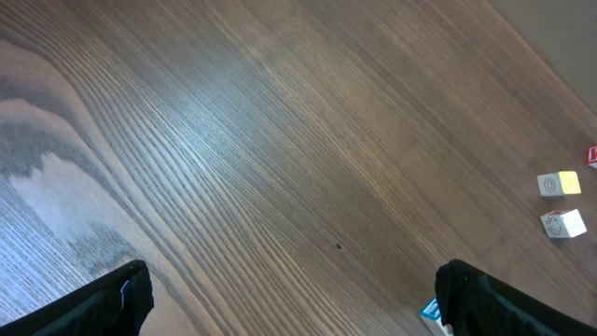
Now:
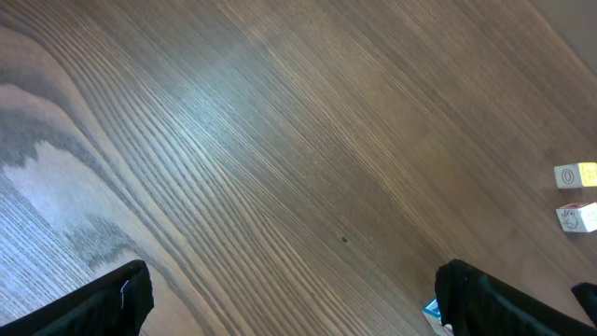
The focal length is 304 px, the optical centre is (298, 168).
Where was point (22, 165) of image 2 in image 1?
[28, 176]
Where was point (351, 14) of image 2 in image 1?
[342, 33]
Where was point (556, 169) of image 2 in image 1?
[539, 178]
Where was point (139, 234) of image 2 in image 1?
[140, 242]
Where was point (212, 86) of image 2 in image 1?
[211, 100]
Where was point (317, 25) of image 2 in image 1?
[310, 44]
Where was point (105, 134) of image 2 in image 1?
[109, 146]
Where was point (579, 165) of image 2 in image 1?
[560, 174]
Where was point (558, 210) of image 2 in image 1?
[542, 217]
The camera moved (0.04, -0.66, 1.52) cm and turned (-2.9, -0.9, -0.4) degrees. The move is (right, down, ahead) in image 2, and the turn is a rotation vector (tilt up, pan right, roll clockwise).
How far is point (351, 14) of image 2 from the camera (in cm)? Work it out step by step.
Match in image 1: (342, 33)
Lens distortion: small
Corrected for the turn = (342, 33) rotated by (2.9, 0.9, 0.4) degrees = (349, 14)
Shift in x = 349 - 351 = -2 px, too small to triangulate
Estimated depth: about 38.0 cm
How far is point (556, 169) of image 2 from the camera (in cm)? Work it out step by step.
Match in image 1: (539, 178)
Lens distortion: small
Corrected for the turn = (539, 178) rotated by (2.9, 0.9, 0.4) degrees = (547, 164)
Shift in x = 547 - 556 = -9 px, too small to triangulate
Estimated depth: about 39.9 cm
